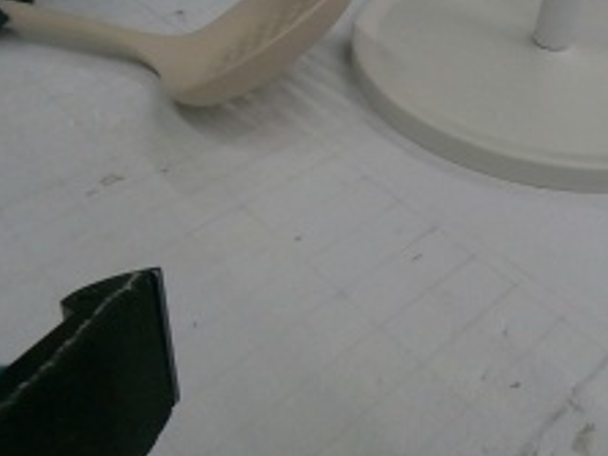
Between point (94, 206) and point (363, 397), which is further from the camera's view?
point (94, 206)

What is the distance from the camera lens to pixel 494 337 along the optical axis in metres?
0.18

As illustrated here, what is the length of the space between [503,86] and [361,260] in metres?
0.12

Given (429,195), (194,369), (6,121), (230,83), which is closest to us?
(194,369)

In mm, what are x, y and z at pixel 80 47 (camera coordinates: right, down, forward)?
(-113, -92, 329)

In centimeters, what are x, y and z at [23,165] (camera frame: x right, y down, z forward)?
(-11.3, -2.5, 26.2)

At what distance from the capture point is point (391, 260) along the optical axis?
8.27 inches

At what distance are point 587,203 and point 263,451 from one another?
0.16 meters

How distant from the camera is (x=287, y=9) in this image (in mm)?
307

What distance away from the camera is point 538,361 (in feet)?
0.58

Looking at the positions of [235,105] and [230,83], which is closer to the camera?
[230,83]

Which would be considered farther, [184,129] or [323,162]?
[184,129]

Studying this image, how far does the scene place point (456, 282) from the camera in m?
0.20

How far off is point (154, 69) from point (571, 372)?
24.0 centimetres

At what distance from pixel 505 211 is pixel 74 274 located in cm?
15.9

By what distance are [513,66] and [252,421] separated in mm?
209

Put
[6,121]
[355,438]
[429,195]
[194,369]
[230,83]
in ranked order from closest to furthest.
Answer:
1. [355,438]
2. [194,369]
3. [429,195]
4. [230,83]
5. [6,121]

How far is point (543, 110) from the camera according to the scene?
0.829ft

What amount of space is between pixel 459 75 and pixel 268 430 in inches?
7.42

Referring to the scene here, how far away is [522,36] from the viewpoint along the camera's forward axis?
0.30 m

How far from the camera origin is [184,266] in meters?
0.21

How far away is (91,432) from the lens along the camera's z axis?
0.244ft

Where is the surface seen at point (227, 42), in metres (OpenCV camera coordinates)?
(-0.037, -0.094, 0.316)
